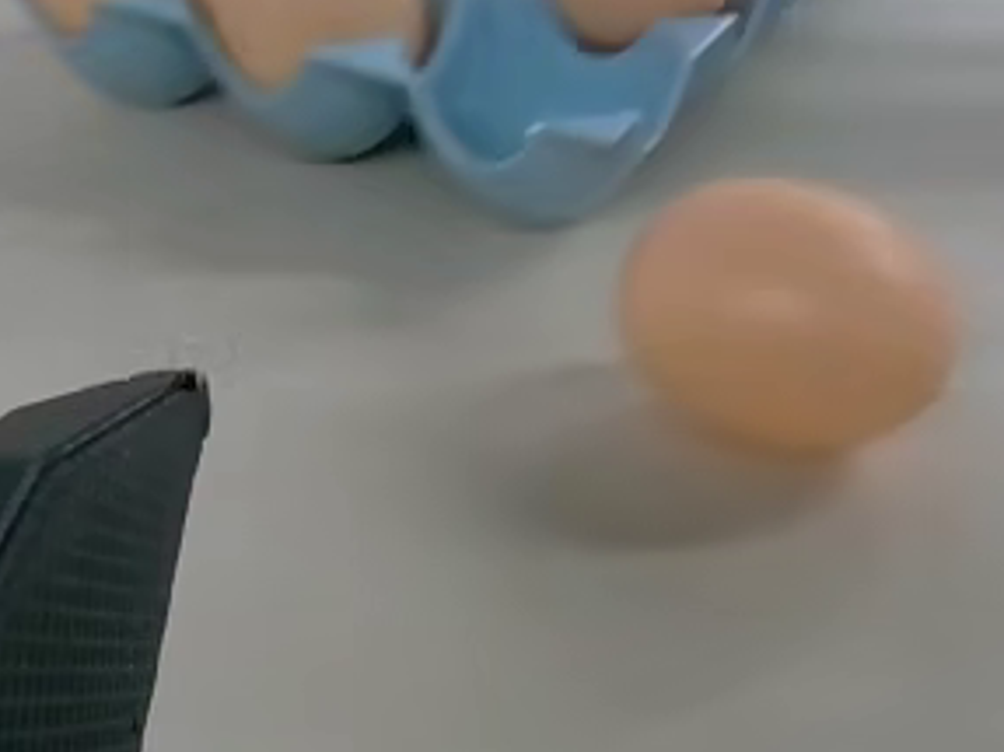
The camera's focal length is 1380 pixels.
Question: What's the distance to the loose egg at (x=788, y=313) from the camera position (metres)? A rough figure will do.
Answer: 0.19 metres

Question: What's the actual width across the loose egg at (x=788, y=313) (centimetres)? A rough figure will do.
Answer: 5 centimetres

